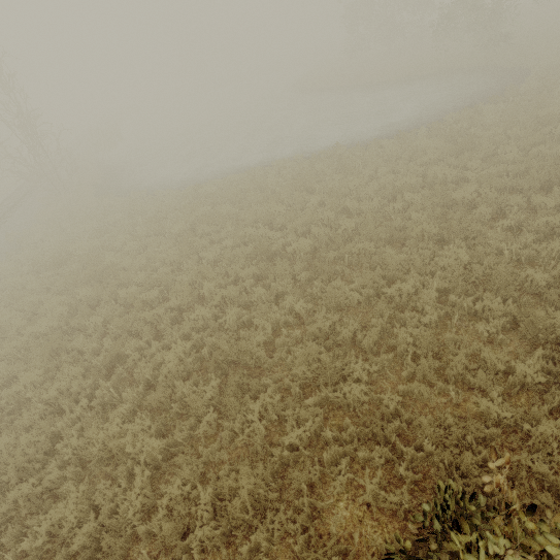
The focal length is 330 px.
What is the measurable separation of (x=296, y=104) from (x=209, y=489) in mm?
30851

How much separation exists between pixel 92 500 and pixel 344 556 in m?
4.10

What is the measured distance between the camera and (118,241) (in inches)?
515

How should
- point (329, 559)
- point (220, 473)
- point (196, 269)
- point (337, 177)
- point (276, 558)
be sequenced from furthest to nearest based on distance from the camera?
point (337, 177)
point (196, 269)
point (220, 473)
point (276, 558)
point (329, 559)

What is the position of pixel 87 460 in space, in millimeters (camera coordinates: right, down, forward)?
(-3317, 3110, 5828)

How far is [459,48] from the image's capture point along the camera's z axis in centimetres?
2682

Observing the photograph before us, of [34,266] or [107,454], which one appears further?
[34,266]

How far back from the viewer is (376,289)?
7.80 meters

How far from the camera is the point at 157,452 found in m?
5.67

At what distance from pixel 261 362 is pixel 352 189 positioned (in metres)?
7.27

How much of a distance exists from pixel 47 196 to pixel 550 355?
27412mm

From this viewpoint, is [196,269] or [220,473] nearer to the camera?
[220,473]

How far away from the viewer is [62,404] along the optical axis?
7.38 meters

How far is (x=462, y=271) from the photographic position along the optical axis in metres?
6.61

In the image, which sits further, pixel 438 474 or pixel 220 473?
pixel 220 473

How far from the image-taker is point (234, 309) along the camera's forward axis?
7.77 meters

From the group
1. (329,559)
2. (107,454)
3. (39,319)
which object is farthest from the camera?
(39,319)

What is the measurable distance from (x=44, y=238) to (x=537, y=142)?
20.4m

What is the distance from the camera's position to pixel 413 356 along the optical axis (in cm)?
614

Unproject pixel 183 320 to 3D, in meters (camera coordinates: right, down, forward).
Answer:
(-2.57, 1.07, 8.89)

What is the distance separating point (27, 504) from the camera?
558 centimetres
